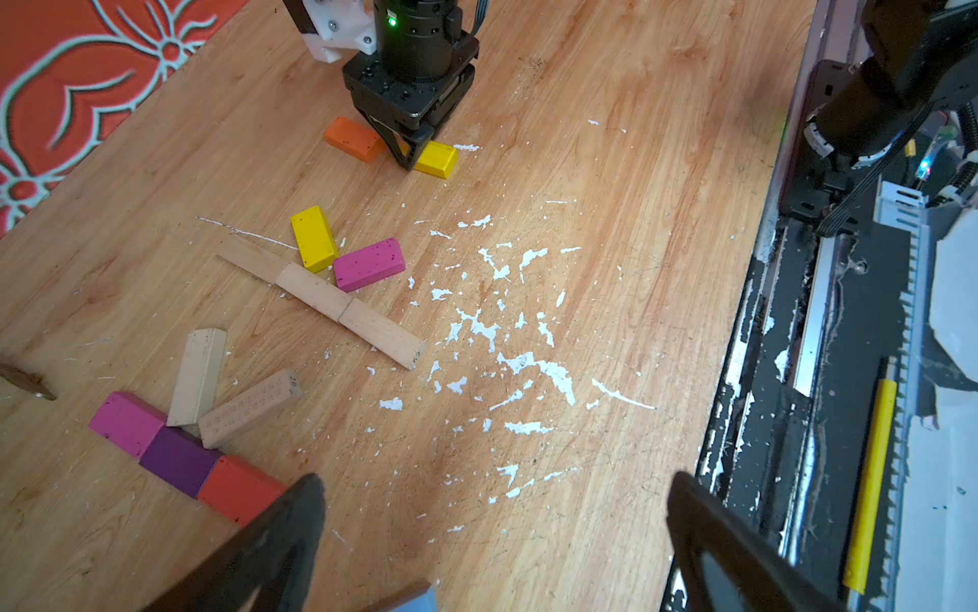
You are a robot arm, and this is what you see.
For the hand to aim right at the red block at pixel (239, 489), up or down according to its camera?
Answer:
down
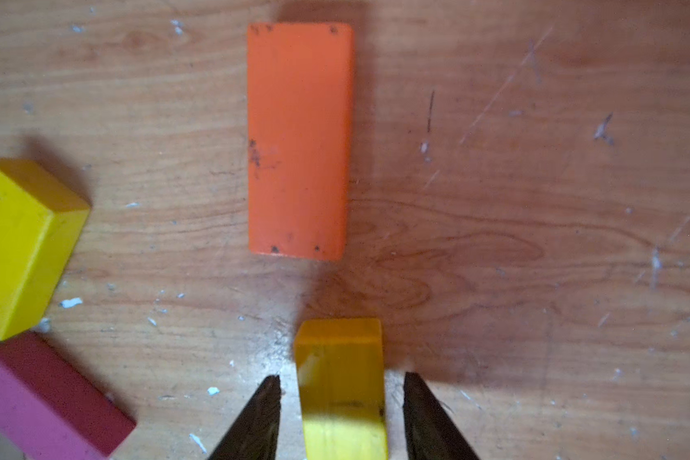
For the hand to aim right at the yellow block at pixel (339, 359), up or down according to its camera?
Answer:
up
